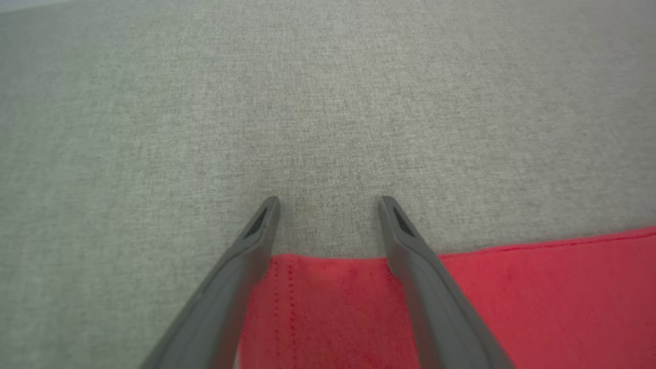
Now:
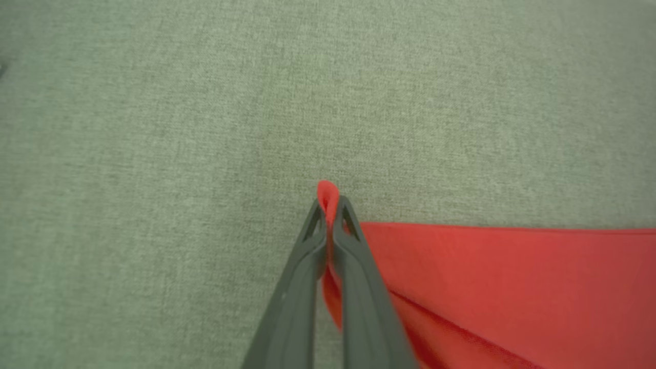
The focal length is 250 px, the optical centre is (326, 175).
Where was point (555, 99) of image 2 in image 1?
[456, 143]
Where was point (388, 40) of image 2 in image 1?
[255, 114]
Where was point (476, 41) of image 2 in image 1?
[357, 93]
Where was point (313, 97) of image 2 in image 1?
[167, 202]
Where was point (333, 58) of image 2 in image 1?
[191, 149]
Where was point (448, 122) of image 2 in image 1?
[325, 201]
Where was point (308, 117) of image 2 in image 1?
[160, 228]
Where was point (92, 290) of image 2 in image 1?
out of view
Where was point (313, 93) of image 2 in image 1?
[168, 197]
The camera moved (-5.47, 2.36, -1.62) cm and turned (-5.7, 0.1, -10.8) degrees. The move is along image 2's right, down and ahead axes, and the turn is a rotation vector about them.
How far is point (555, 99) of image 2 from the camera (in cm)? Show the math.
Match in image 1: (456, 143)
Lens distortion: too large to triangulate
Estimated depth: about 11.5 cm
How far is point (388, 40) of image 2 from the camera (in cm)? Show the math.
Match in image 1: (255, 114)
Lens distortion: small
Without the rotation = (255, 114) rotated by (5.7, -0.1, 10.8) degrees = (268, 74)
Disparity in x = 268 - 388 = -120 px
Pixels from centre = 268 - 326 = -58 px
Depth = (focal length * move right - pixels from centre * move ahead) / disparity = (250 * (-5.47) - (-58) * (-1.62)) / (-120) = (-1367.5 - 93.96) / (-120) = -1461.46 / (-120) = 12.2 cm
